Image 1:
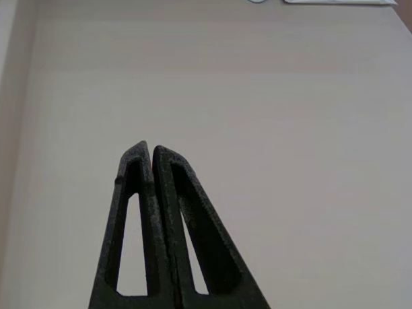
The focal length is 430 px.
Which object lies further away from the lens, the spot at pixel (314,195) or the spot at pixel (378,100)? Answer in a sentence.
Between the spot at pixel (378,100) and the spot at pixel (314,195), the one that lies farther from the camera is the spot at pixel (378,100).
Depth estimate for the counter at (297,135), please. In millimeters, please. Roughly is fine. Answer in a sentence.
The photo places the counter at (297,135) at a depth of 358 mm.
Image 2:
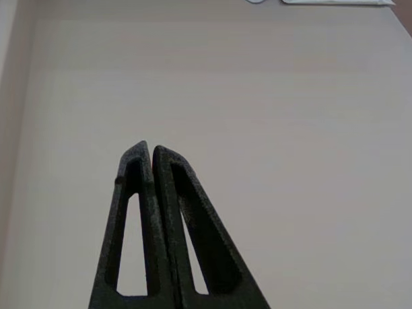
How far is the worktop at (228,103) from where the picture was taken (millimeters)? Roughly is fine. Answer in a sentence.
Judging by eye, the worktop at (228,103) is 371 mm from the camera.
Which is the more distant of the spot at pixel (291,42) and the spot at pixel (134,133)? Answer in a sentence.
Comparing the spot at pixel (291,42) with the spot at pixel (134,133), the object at greater depth is the spot at pixel (291,42).
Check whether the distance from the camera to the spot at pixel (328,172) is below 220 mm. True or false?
False.
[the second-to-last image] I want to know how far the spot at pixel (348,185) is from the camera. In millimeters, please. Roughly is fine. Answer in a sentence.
The z-distance from the camera to the spot at pixel (348,185) is 334 mm.
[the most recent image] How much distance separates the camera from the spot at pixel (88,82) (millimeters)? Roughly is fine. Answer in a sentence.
Along the camera's viewing axis, the spot at pixel (88,82) is 360 mm out.
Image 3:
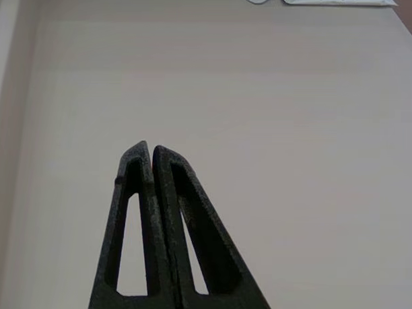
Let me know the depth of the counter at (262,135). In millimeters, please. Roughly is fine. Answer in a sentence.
The camera is separated from the counter at (262,135) by 354 mm.
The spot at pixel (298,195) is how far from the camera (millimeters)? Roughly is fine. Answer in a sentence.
The distance between the lens and the spot at pixel (298,195) is 321 mm.
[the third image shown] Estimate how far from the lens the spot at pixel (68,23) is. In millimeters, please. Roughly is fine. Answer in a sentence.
The camera's distance to the spot at pixel (68,23) comes out to 405 mm.
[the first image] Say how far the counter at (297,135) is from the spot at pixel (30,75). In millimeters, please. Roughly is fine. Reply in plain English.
Straight-line distance, the counter at (297,135) to the spot at pixel (30,75): 226 mm.
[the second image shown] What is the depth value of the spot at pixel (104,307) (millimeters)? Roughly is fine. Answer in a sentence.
From where the picture was taken, the spot at pixel (104,307) is about 74 mm away.
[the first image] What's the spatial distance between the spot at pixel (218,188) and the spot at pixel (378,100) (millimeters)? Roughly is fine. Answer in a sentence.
In the real scene, the spot at pixel (218,188) and the spot at pixel (378,100) are separated by 177 mm, point to point.
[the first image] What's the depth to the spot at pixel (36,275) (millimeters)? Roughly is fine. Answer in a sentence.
The estimated depth of the spot at pixel (36,275) from the camera is 245 mm.
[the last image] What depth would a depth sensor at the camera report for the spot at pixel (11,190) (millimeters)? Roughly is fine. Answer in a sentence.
The distance between the lens and the spot at pixel (11,190) is 275 mm.
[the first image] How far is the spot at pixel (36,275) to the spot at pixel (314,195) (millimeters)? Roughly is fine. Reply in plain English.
Straight-line distance, the spot at pixel (36,275) to the spot at pixel (314,195): 199 mm.
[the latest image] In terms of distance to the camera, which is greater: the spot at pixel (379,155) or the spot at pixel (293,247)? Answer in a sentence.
Of the spot at pixel (379,155) and the spot at pixel (293,247), the more distant from the viewpoint is the spot at pixel (379,155).
